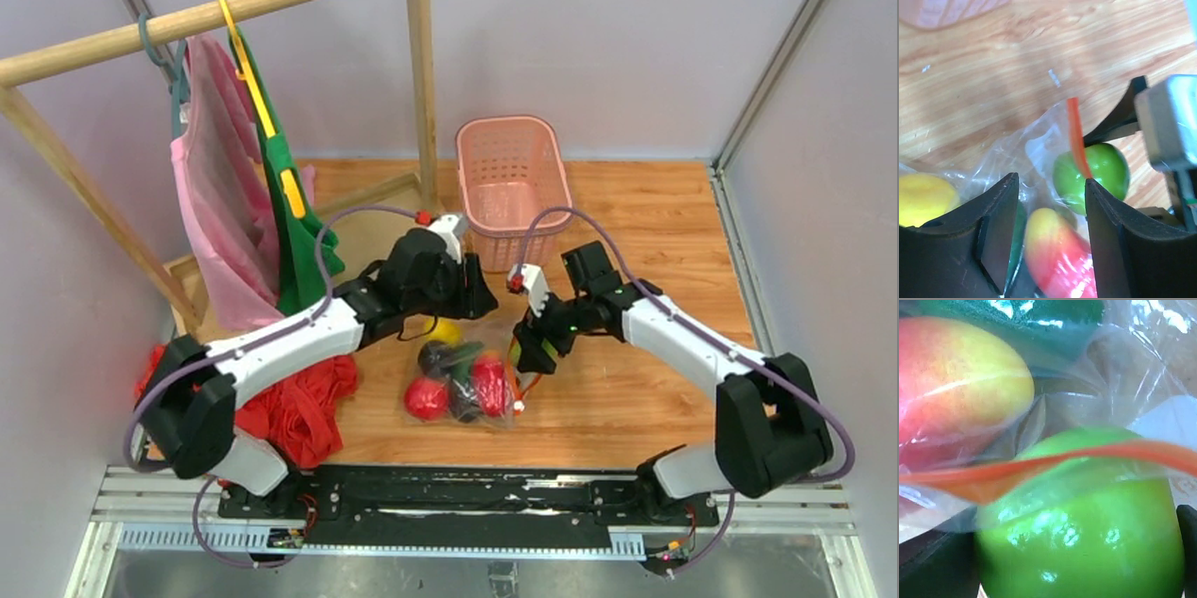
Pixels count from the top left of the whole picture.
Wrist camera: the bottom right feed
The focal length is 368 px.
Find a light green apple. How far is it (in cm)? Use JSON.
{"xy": [1083, 563], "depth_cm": 10.1}
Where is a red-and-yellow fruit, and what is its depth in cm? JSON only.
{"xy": [913, 383], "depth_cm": 12.5}
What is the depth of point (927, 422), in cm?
12.5
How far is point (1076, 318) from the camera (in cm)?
16.5
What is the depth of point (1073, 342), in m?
0.170
